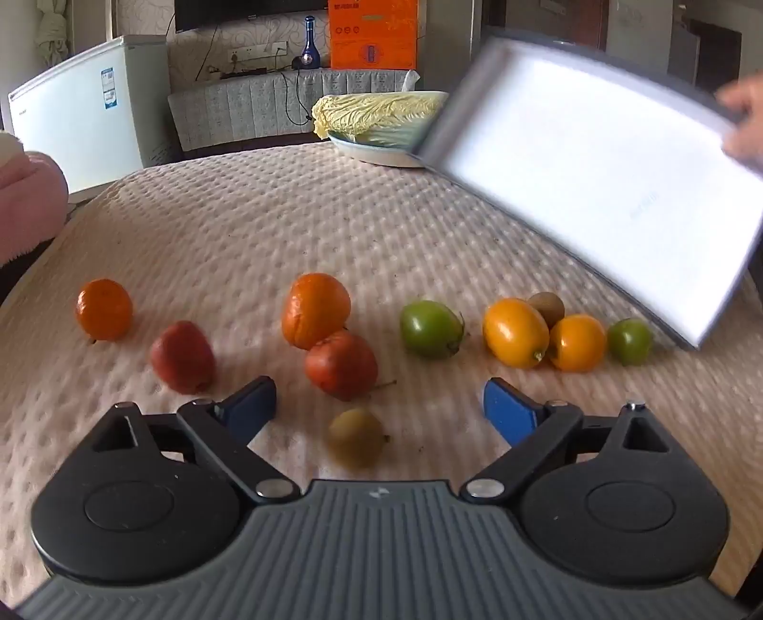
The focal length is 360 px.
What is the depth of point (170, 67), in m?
1.499
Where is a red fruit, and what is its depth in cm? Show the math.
Position in the image: (340, 365)
Opposite edges: (314, 384), (371, 349)
Span in the image = √((371 − 314)² + (384 − 349)²) = 67 px
Physical span ≈ 2.9 cm
Distance from the camera = focal length × physical span ÷ span in the image = 360 × 2.9 ÷ 67 = 15.6 cm
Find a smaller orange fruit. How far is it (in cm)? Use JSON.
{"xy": [578, 336], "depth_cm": 15.8}
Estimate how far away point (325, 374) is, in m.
0.147
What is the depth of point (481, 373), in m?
0.173
